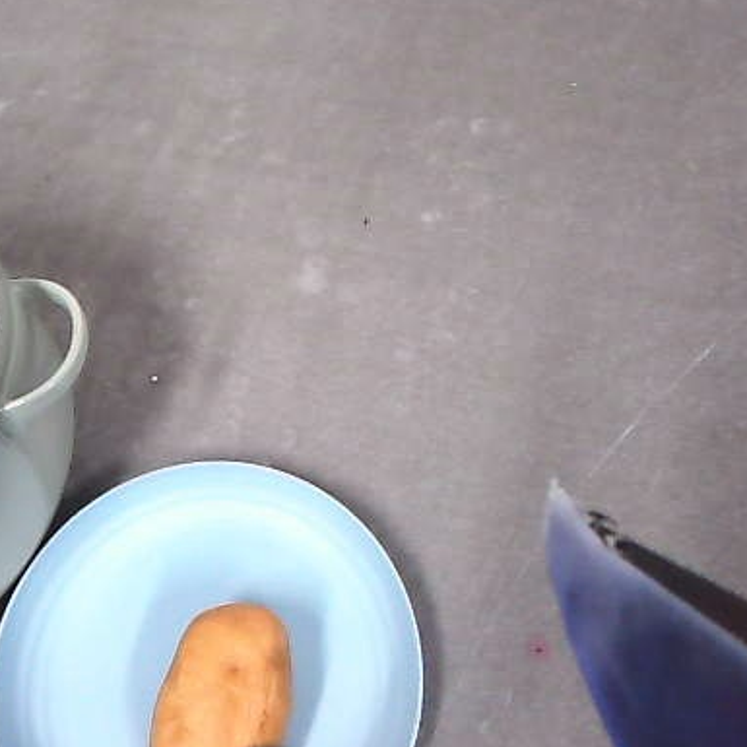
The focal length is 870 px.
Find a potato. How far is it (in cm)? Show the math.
Pixel: (224, 701)
Edges: (157, 700), (283, 731)
Span in the image = sqrt((283 - 157)^2 + (731 - 700)^2) = 130 px
True span: about 5.4 cm
Distance = focal length * true span / span in the image = 870 * 5.4 / 130 = 36.1 cm
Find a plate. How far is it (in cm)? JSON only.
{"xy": [185, 540], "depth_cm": 45.0}
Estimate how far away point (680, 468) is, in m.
0.446
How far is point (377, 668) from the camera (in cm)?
40.9
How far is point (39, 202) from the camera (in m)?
0.595
